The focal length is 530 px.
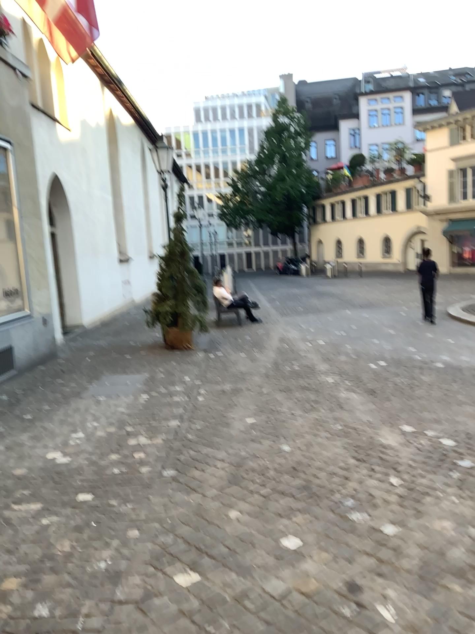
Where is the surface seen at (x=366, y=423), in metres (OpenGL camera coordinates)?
(1.18, -1.03, -4.79)

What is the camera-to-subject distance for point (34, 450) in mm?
4707

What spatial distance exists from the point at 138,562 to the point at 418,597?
136 centimetres

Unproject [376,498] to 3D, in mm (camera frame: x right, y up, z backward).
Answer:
(872, -1172, -3291)

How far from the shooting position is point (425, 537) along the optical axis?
2.76 metres

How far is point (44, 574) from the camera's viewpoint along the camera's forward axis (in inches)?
104

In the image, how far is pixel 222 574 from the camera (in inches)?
101

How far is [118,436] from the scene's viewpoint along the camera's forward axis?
16.3ft

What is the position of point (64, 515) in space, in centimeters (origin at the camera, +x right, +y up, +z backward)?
(-109, -130, -335)

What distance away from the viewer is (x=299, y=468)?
390cm

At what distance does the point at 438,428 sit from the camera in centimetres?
450

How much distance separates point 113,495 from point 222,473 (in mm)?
803

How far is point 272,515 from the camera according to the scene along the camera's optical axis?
3.18 metres

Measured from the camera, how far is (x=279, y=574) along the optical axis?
2.53 m

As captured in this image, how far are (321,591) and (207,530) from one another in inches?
34.2
